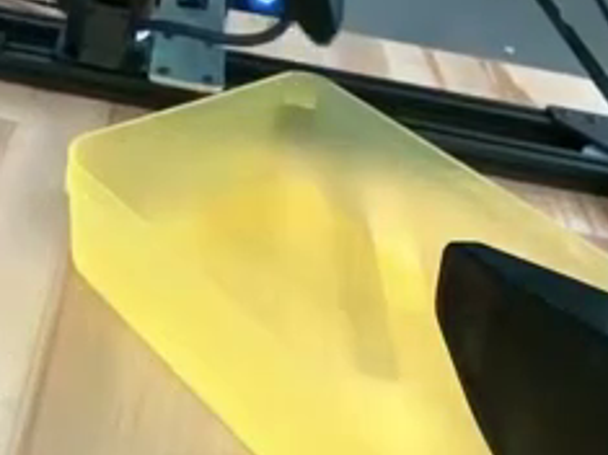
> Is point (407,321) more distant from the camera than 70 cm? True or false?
False.
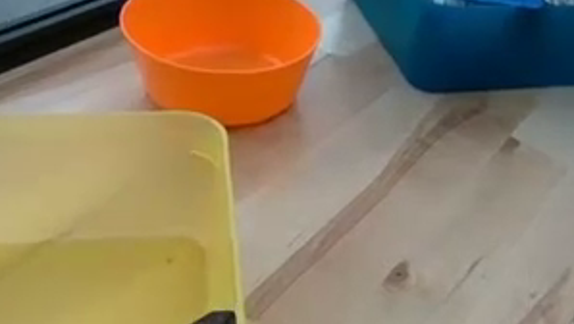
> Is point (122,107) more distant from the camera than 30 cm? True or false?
True.
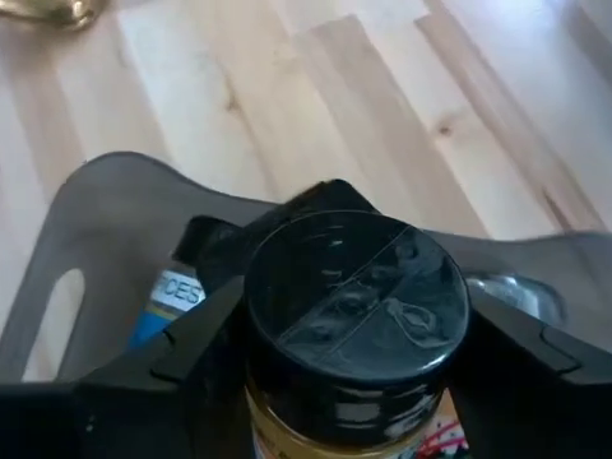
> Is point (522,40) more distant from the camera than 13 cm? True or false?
True.
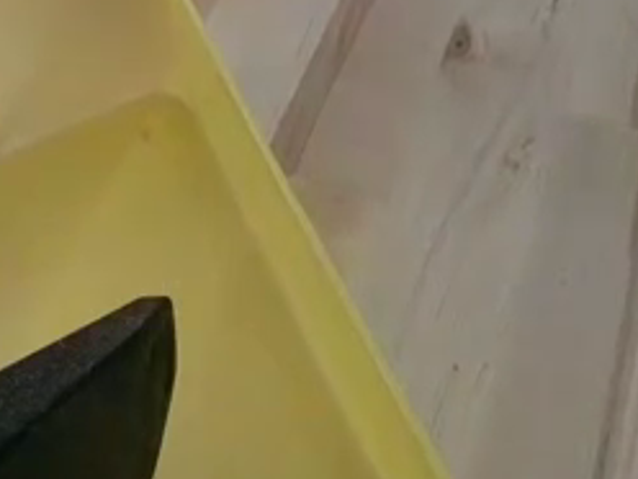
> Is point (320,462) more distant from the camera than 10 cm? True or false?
True.
